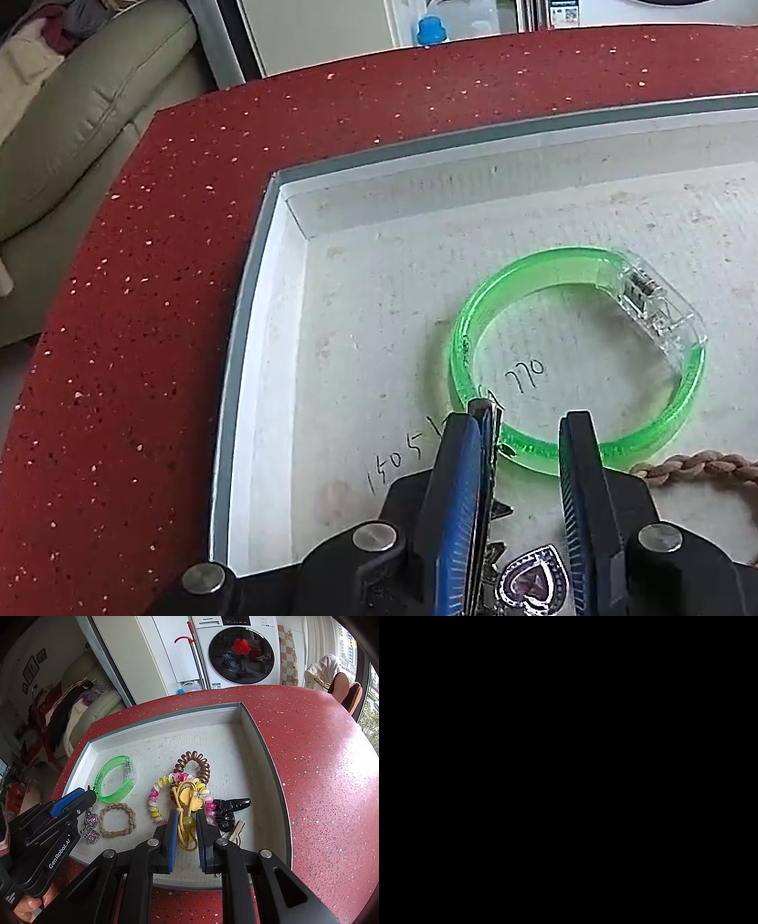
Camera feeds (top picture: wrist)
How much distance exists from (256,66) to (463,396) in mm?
965

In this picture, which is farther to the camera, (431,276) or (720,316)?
(431,276)

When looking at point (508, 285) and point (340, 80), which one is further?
point (340, 80)

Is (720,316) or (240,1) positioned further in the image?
(240,1)

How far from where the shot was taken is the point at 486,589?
0.406ft

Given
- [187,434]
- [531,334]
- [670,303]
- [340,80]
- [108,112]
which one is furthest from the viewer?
[108,112]

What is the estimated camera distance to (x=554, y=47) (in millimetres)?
299

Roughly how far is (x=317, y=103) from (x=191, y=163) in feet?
0.272

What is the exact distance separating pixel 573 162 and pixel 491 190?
3.4 centimetres

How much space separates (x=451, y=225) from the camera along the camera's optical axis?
8.44 inches

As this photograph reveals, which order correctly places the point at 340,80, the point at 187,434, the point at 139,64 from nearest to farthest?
the point at 187,434, the point at 340,80, the point at 139,64

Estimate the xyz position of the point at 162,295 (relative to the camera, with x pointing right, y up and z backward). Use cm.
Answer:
(-10.1, 0.5, -24.8)

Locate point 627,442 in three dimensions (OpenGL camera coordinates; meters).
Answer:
(0.061, -0.035, -0.129)

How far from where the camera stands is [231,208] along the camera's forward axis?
10.77 inches

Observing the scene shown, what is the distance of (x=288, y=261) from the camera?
211 millimetres

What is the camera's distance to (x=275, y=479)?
0.163 m

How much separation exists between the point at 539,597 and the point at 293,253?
5.85 inches

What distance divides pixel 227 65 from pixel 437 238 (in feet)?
3.024

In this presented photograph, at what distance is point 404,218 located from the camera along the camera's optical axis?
0.735ft

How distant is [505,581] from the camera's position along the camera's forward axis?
0.124 m

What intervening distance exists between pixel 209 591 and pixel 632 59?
1.046ft

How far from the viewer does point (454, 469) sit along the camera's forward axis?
9.8cm

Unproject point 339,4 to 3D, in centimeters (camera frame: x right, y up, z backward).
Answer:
(-8.9, 49.3, -83.9)
